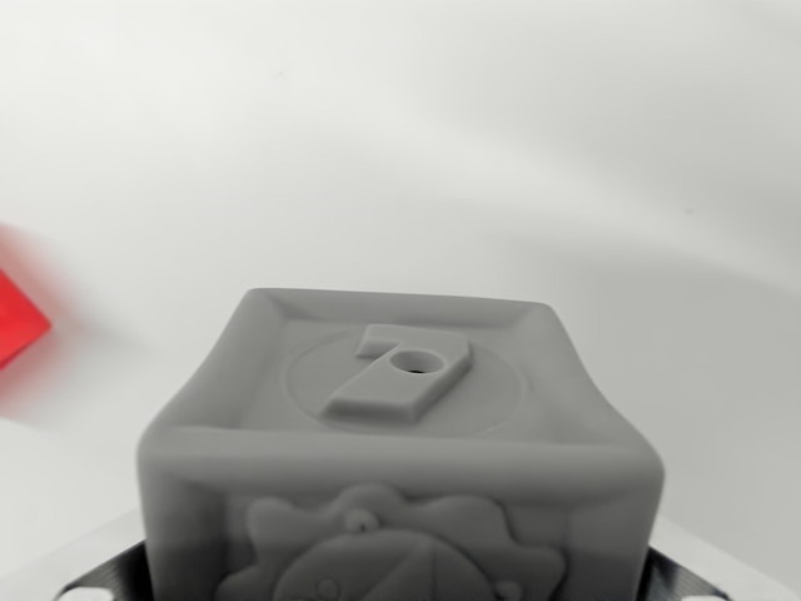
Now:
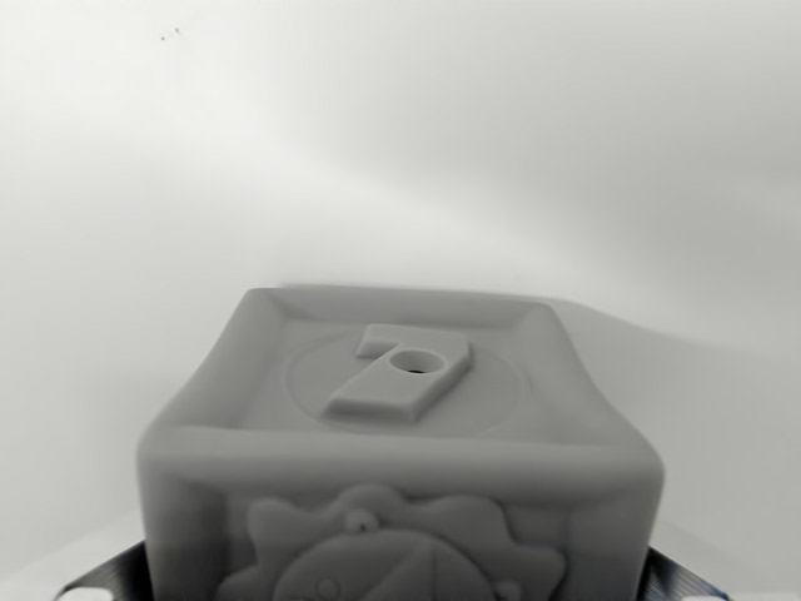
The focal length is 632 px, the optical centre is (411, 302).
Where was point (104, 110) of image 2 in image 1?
[243, 114]
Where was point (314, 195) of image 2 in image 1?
[348, 158]
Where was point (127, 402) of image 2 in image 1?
[246, 271]
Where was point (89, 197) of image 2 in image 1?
[232, 158]
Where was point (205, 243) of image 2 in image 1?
[291, 183]
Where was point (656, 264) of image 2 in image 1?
[527, 195]
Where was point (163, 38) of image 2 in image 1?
[274, 77]
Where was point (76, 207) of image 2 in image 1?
[226, 164]
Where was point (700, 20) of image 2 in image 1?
[542, 69]
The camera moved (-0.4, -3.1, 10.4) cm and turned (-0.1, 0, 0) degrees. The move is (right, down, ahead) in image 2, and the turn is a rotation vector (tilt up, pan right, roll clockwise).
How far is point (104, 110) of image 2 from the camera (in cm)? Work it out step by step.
Same point in image 1: (243, 114)
Lens distortion: small
With the camera's turn undone = (243, 114) rotated by (0.1, 0, 0) degrees = (243, 113)
Parallax in x = 243 − 104 = 139 px
Pixels from centre = 243 − 411 = -168 px
Depth = (focal length × move right − pixels from centre × move ahead) ÷ parallax = (632 × (-0.4) − (-168) × 10.4) ÷ 139 = (-252.8 − (-1747.2)) ÷ 139 = 1494.4 ÷ 139 = 10.8 cm
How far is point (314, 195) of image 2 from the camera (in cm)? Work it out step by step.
Same point in image 1: (348, 158)
Lens distortion: small
With the camera's turn undone = (348, 158) rotated by (0.1, 0, 0) degrees = (348, 157)
Parallax in y = 157 − 195 = -38 px
Pixels from centre = 157 − 302 = -145 px
Depth = (focal length × move down − pixels from centre × move ahead) ÷ parallax = (632 × (-3.1) − (-145) × 10.4) ÷ (-38) = (-1959.2 − (-1508)) ÷ (-38) = -451.2 ÷ (-38) = 11.9 cm
